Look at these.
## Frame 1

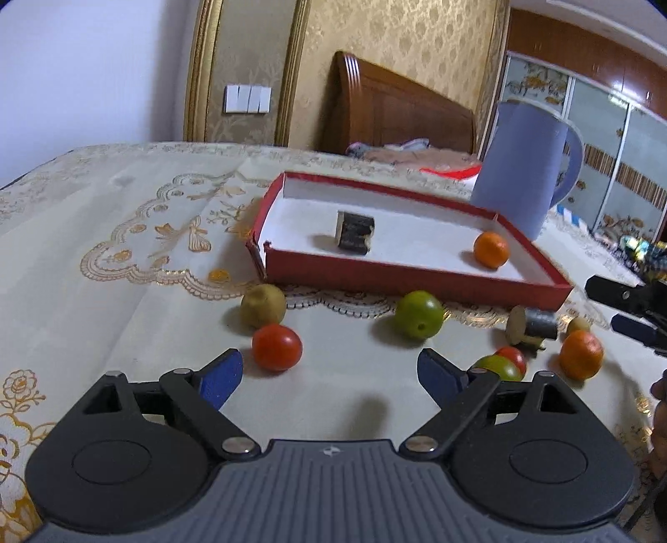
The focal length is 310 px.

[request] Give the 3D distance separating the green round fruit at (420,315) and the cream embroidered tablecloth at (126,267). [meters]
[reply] The distance is about 0.232 metres.
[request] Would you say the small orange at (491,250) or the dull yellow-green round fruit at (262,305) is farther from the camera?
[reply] It would be the small orange.
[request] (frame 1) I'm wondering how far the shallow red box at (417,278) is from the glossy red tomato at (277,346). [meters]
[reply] I'd say 0.127 metres.
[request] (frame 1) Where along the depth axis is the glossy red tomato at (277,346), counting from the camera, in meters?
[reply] 0.162 metres or so.
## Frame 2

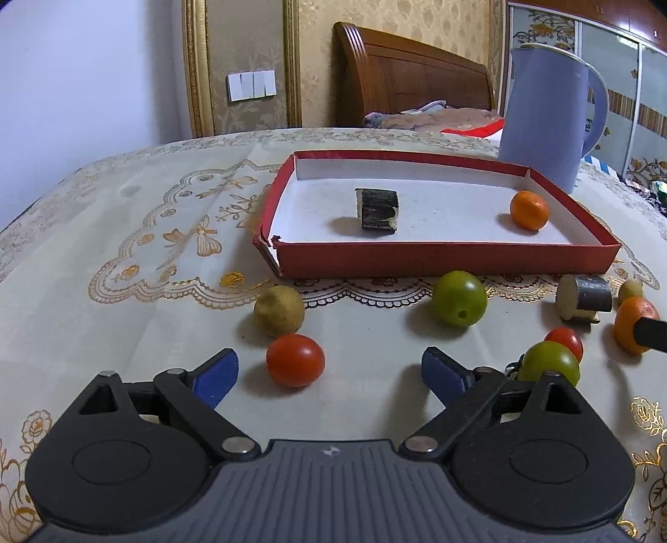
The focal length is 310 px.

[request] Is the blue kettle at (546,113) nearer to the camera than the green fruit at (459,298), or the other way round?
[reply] Looks like the green fruit.
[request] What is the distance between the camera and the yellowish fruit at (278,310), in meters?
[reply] Somewhere near 0.164 metres.
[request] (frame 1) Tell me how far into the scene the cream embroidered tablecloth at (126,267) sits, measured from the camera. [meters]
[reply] Close to 0.219 metres.
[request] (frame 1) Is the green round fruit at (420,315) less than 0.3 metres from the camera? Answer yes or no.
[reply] yes
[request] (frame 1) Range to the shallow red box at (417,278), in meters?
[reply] Close to 0.237 metres.
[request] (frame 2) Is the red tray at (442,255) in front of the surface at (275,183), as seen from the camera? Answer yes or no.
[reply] yes
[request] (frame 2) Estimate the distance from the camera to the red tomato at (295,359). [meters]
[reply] It's about 0.140 metres away.
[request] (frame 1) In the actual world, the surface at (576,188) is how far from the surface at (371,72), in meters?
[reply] They're about 2.965 metres apart.
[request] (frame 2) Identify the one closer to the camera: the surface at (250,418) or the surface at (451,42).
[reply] That would be the surface at (250,418).
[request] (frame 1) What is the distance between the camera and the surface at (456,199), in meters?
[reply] Roughly 0.565 metres.
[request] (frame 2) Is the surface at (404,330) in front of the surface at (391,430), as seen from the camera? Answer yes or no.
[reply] no
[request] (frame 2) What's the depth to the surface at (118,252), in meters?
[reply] About 0.247 metres.
